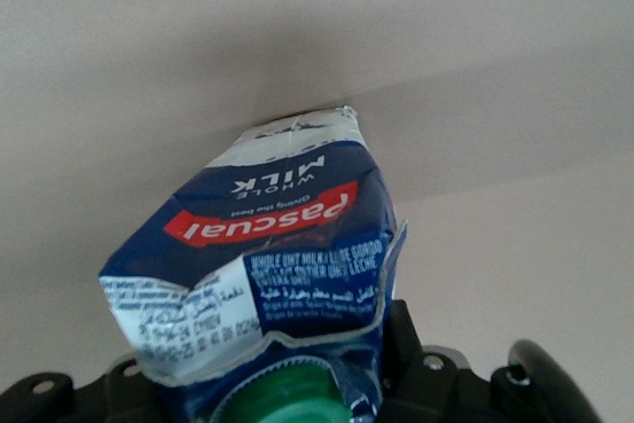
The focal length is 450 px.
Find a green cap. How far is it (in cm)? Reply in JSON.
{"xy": [294, 398], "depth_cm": 10.2}
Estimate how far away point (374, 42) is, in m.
0.269
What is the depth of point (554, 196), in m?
0.310
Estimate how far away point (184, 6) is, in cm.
26.1
